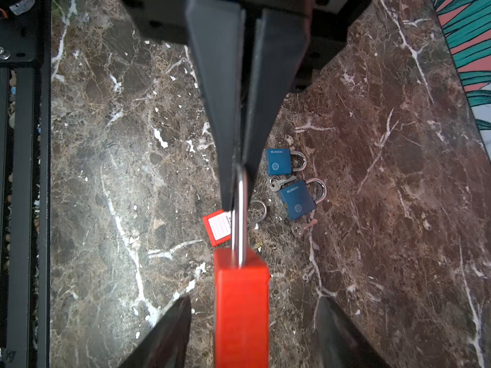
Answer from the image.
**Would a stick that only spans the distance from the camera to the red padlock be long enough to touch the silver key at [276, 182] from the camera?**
no

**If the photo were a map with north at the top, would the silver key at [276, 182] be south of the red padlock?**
no

